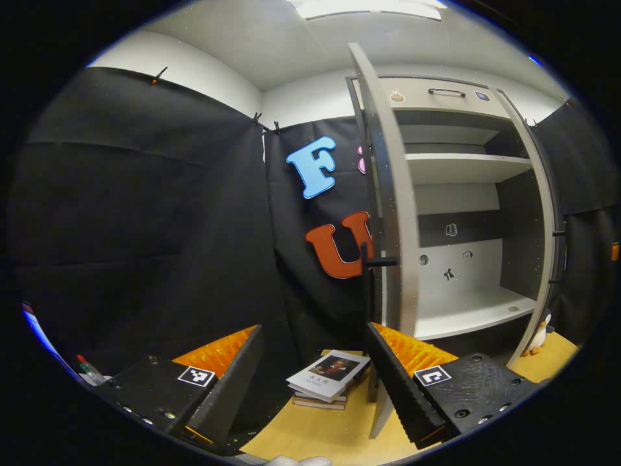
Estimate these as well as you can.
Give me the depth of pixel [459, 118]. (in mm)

344 mm

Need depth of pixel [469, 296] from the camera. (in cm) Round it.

51 cm

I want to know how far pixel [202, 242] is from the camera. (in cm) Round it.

67 cm

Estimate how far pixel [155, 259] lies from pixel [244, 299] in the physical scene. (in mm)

417 mm

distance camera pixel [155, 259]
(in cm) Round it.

51 cm

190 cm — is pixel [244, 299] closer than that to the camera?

yes

